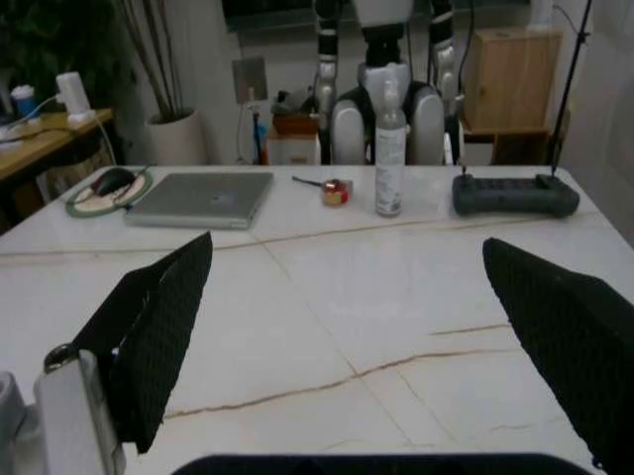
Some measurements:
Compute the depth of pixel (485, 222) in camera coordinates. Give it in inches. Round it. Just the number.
24
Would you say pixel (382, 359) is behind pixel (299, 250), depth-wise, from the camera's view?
Nope.
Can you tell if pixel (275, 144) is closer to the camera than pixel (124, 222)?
Nope.
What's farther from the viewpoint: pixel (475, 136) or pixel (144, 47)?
pixel (144, 47)
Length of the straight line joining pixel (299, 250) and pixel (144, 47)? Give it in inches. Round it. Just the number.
88
